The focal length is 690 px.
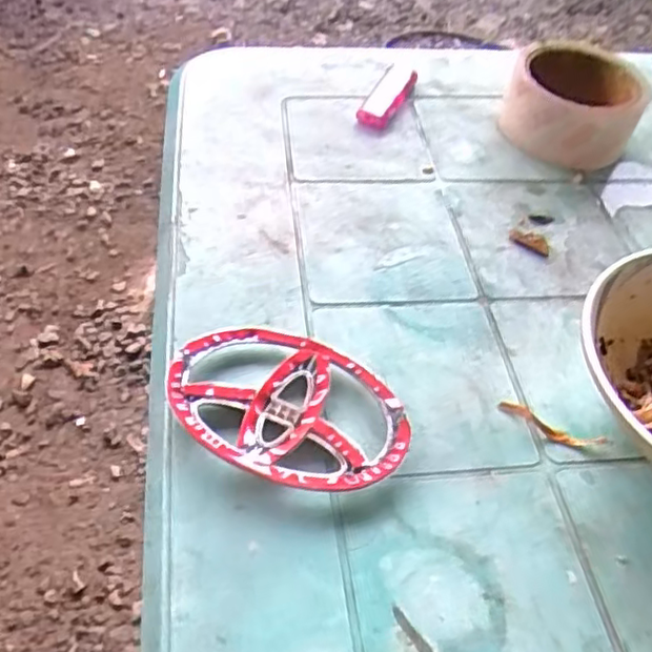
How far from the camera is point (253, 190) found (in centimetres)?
44.1

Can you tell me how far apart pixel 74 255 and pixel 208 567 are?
117.6cm

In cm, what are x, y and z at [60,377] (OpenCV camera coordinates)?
(-44.8, 8.6, 117.1)

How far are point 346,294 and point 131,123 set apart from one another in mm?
1452

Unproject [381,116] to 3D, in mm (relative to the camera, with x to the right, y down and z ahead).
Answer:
(40, -154, 508)

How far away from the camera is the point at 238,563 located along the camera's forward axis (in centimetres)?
28.6

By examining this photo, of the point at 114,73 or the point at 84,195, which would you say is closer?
the point at 84,195

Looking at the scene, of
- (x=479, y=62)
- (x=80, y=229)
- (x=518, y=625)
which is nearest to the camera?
(x=518, y=625)

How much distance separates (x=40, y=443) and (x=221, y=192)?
0.800 metres

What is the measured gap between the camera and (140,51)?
1.994 metres

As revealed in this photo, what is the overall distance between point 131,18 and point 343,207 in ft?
6.544

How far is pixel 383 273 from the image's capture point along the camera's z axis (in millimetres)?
407

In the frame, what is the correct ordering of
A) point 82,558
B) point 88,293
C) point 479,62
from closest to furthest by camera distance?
1. point 479,62
2. point 82,558
3. point 88,293

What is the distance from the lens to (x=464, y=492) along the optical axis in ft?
1.047

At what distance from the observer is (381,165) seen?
0.473 meters

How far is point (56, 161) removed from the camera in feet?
4.993

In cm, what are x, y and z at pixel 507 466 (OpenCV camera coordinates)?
(8.7, 6.7, 33.2)

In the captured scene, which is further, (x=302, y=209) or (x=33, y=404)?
(x=33, y=404)

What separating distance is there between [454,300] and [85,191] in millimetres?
1290

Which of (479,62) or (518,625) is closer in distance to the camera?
(518,625)

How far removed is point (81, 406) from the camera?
1.144m

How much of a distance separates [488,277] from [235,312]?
15.3 cm

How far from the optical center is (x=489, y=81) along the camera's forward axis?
22.17 inches
